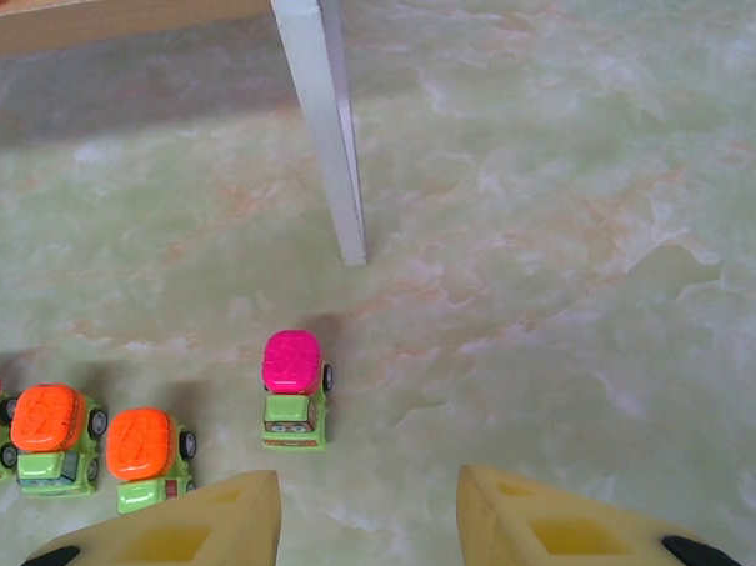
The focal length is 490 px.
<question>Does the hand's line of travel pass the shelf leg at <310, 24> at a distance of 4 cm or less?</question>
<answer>no</answer>
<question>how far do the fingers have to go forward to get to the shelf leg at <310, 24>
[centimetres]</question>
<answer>8.2 cm in the pointing direction.</answer>
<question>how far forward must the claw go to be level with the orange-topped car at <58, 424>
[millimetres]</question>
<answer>About 101 mm, forward only.</answer>
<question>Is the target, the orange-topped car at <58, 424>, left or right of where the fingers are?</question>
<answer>Should be left.</answer>
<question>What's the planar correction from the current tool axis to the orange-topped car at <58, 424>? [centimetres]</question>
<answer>Go 13.5 cm left and 6.7 cm down.</answer>
